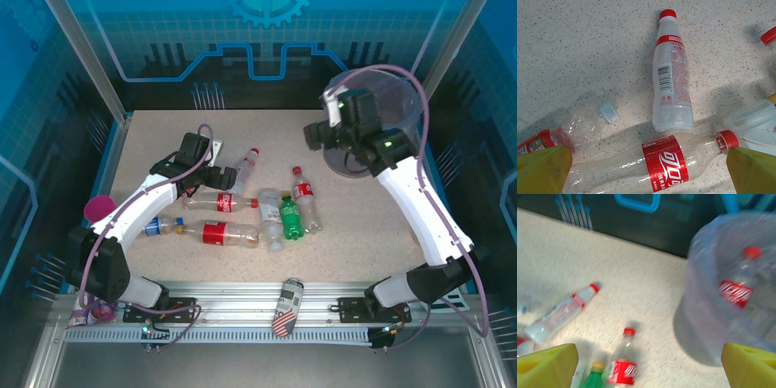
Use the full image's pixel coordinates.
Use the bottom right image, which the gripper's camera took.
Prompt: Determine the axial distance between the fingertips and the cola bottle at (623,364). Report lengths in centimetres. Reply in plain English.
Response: Depth-wise, along the approach, the cola bottle at (623,364) lies in front of the fingers by 17.3 cm.

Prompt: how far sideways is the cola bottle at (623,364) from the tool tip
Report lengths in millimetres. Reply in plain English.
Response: Laterally, the cola bottle at (623,364) lies away from the gripper tips by 55 mm to the left.

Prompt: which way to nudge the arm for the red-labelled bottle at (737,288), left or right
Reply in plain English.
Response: Compared with the jaws, the red-labelled bottle at (737,288) is off to the right.

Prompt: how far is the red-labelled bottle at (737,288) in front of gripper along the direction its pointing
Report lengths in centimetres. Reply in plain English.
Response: The forward distance from the fingertips along the gripper's axis to the red-labelled bottle at (737,288) is 21.2 cm.

